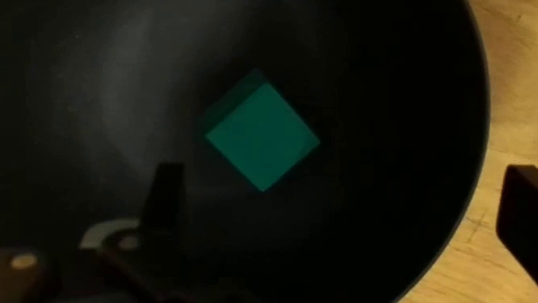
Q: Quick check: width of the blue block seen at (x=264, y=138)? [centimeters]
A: Something like 3.9 cm.
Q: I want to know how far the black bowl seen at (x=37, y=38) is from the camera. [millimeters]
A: 205 mm.
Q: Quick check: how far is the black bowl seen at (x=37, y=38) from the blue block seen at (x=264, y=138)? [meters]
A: roughly 0.089 m
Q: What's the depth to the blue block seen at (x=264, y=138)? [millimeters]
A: I'd estimate 222 mm.
